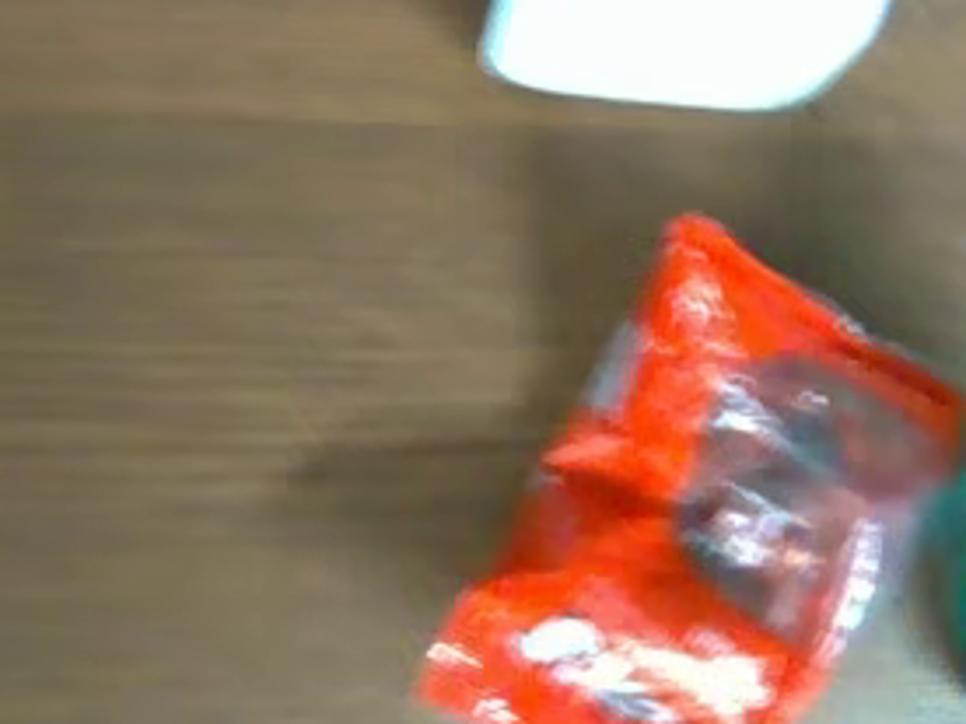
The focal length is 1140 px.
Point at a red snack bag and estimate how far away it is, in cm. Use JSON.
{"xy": [740, 473], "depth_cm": 28.7}
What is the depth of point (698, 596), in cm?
27.5
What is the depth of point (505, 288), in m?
0.32
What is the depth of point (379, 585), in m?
0.31
